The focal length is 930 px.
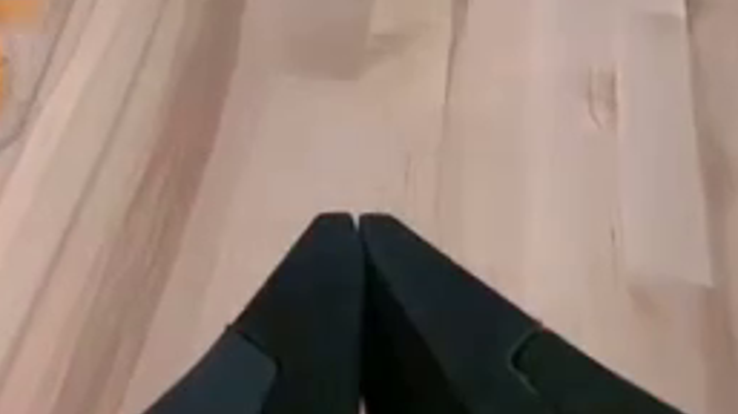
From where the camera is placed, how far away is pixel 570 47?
53.7cm

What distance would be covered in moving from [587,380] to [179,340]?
341mm

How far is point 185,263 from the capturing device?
0.417 m

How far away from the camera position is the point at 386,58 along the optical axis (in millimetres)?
511

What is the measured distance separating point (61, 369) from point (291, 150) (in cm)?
15.3

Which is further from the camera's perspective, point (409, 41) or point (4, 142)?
point (409, 41)

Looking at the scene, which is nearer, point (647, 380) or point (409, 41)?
point (647, 380)

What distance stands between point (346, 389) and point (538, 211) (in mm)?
404

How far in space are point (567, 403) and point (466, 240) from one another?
382 mm

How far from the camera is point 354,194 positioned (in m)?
0.454

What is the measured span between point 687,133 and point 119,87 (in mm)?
301

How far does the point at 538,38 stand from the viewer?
53.9 centimetres

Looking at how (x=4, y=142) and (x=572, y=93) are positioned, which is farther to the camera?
(x=572, y=93)

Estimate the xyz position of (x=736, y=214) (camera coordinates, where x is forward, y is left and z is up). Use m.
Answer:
(0.481, -0.179, -0.002)

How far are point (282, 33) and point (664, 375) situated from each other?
258 millimetres

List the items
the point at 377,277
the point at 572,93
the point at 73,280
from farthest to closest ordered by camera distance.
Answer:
the point at 572,93
the point at 73,280
the point at 377,277

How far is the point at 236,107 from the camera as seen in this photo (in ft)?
1.555

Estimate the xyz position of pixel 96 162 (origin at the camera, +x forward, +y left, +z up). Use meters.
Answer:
(0.440, 0.133, 0.022)

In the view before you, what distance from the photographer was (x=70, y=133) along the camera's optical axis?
44.9 centimetres

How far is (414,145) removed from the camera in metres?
0.477

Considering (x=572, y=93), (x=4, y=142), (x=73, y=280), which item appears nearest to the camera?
(x=73, y=280)

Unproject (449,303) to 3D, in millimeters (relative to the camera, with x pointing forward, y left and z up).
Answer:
(83, -7, -8)

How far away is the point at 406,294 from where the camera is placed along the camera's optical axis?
0.085 m
